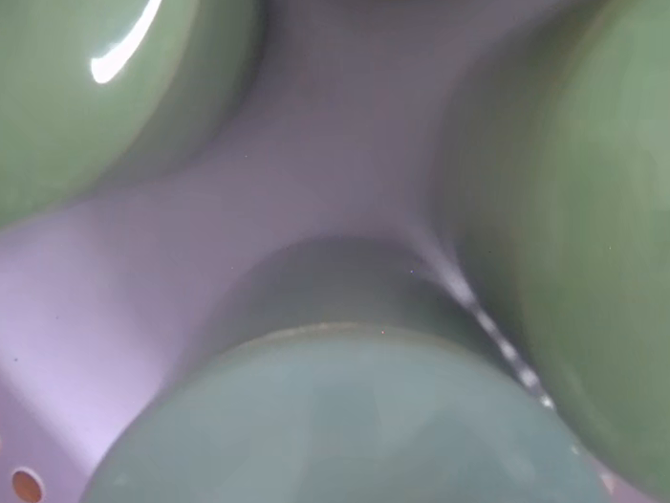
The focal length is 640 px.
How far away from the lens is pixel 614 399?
3.23 inches

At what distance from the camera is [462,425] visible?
0.085 metres

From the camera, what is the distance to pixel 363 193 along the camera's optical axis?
0.165 meters

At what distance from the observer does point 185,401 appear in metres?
0.088

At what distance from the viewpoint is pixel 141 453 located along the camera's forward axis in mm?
88

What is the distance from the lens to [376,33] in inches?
6.21

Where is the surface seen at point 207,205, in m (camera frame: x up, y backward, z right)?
(0.011, -0.166, -0.032)

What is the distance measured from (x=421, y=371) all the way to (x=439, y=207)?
0.279ft

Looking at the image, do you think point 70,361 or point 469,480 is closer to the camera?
point 469,480

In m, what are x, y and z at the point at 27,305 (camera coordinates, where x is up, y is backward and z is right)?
(-0.013, -0.171, -0.080)

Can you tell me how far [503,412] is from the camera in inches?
3.38

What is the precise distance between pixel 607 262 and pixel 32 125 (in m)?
0.071

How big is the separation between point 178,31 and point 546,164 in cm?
4.9

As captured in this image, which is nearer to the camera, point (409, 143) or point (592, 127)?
point (592, 127)

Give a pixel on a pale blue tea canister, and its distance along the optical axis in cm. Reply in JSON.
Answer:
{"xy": [341, 486], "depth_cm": 8.3}

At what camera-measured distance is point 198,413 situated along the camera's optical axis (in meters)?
0.087

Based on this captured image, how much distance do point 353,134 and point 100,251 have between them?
7.1 cm

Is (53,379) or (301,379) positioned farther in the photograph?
(53,379)
